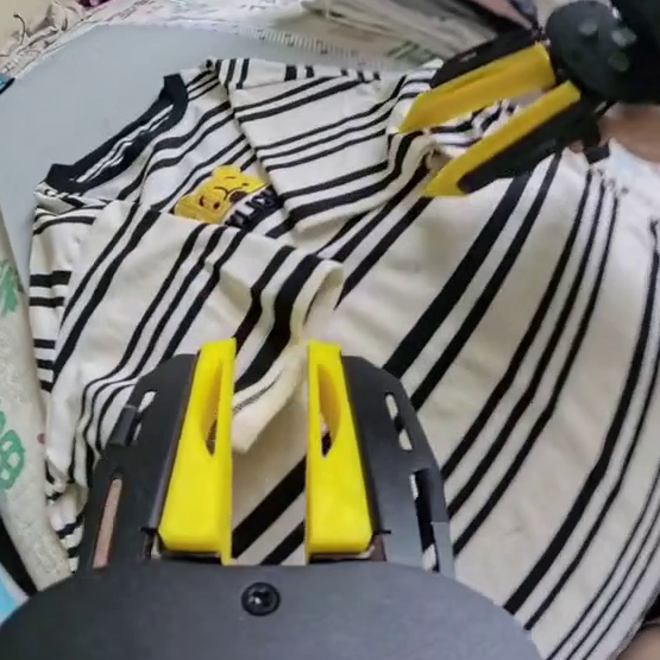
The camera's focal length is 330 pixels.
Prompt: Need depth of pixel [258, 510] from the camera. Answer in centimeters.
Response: The depth is 18cm.

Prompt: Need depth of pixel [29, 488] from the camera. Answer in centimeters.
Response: The depth is 20cm.

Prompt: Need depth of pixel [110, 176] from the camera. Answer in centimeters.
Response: The depth is 30cm.

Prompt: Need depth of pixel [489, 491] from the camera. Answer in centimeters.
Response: The depth is 18cm.

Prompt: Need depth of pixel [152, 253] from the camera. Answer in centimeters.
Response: The depth is 24cm.

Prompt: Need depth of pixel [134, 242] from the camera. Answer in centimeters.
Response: The depth is 25cm.

